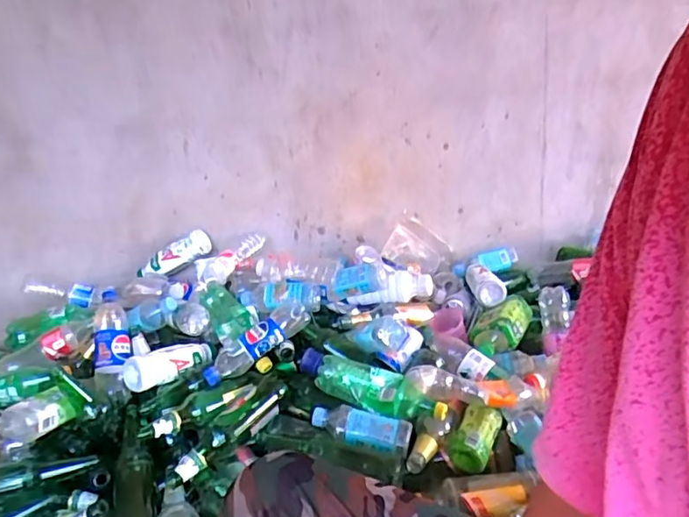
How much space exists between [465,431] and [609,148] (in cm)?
93.3

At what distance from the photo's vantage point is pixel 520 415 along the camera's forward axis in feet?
3.270

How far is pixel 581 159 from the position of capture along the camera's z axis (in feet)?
4.768

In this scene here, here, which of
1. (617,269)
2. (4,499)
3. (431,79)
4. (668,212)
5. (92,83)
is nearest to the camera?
(668,212)

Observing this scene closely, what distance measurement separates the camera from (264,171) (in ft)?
4.366

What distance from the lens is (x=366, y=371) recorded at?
1.000 meters

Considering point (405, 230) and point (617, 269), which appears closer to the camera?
point (617, 269)

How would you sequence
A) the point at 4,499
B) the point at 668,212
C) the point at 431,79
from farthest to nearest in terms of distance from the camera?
the point at 431,79, the point at 4,499, the point at 668,212

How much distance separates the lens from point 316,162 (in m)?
1.349

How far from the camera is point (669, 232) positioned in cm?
23.9

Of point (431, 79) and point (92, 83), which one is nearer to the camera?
point (92, 83)

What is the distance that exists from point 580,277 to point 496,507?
667 millimetres

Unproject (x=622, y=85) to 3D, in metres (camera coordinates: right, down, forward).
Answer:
(0.692, -0.433, 1.415)

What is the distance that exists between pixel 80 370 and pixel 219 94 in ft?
2.214

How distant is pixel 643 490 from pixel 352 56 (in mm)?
1226

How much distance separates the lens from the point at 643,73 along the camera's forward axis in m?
1.445

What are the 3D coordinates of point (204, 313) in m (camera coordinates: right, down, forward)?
(-0.286, 0.111, 1.106)

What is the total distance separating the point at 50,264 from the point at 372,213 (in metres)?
0.815

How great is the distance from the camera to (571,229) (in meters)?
1.470

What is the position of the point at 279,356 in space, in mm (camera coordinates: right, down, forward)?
(-128, 192, 1076)

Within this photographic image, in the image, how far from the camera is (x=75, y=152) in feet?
4.160

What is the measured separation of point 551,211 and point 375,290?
1.903 feet

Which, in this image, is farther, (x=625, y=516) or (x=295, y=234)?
(x=295, y=234)
